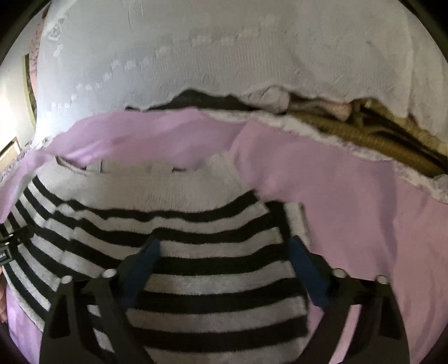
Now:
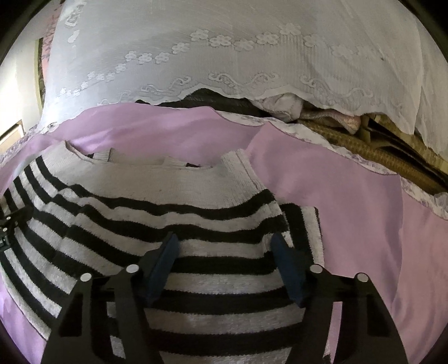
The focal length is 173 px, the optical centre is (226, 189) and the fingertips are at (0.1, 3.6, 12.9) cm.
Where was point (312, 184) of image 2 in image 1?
[300, 178]
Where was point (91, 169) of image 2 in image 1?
[84, 182]
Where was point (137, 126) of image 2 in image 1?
[127, 133]
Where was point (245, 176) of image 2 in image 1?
[229, 177]
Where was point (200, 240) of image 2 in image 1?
[184, 243]
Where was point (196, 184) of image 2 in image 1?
[182, 189]
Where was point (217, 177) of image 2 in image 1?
[201, 181]
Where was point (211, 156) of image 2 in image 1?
[197, 158]
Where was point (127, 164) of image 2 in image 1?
[117, 174]
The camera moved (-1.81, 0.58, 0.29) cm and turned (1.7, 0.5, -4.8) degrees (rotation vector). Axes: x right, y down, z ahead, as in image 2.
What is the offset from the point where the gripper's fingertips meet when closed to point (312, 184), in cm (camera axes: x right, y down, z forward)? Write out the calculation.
In image 1: (300, 178)
Lens distortion: too large to triangulate
Estimated depth ~ 18.6 cm
Right of the camera ~ 10.2 cm
Down from the camera ~ -0.6 cm
Offset = (right, down, depth) - fingertips = (10.2, -0.6, 18.6) - (0.1, 3.6, 12.9) = (10.1, -4.2, 5.7) cm
Between the fingers? no
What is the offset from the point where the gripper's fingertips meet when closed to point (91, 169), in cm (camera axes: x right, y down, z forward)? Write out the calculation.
In image 1: (84, 182)
Lens distortion: too large to triangulate
Estimated depth ~ 18.7 cm
Right of the camera ~ -19.1 cm
Down from the camera ~ -2.9 cm
Offset = (right, down, depth) - fingertips = (-19.1, -2.9, 18.7) - (0.1, 3.6, 12.9) = (-19.2, -6.5, 5.8) cm
Between the fingers? no
